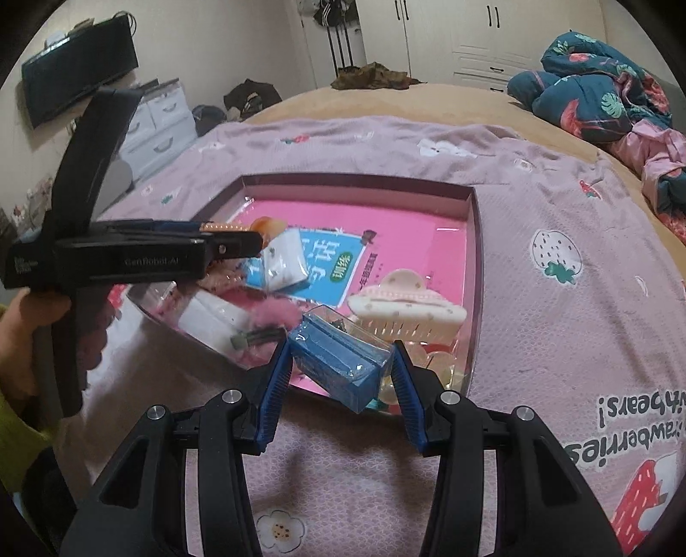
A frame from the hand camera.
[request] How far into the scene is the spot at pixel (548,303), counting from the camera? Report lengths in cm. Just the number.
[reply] 16.1
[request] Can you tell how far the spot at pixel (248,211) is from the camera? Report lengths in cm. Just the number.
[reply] 32.8
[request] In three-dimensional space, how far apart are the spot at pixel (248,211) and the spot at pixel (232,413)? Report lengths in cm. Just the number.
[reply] 30.6
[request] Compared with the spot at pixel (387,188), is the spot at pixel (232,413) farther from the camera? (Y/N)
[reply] N.
